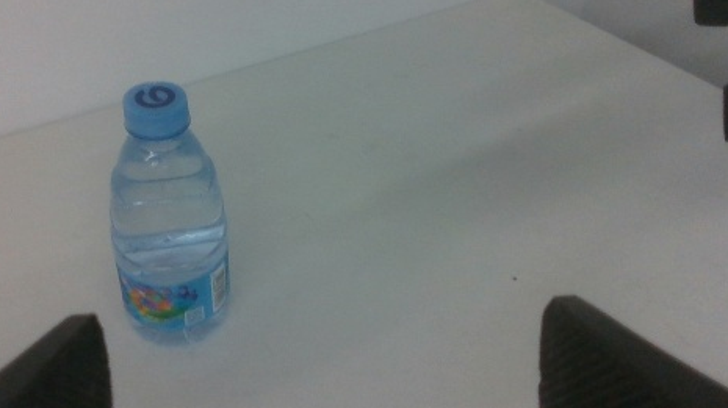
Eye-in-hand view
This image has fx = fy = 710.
Question: The bottle at [168, 207] is bigger than the blue cap at [157, 111] in real life: true or false?
a: false b: true
Answer: b

Question: Would someone be mistaken to describe the bottle at [168, 207] as smaller than the blue cap at [157, 111]?
a: yes b: no
Answer: a

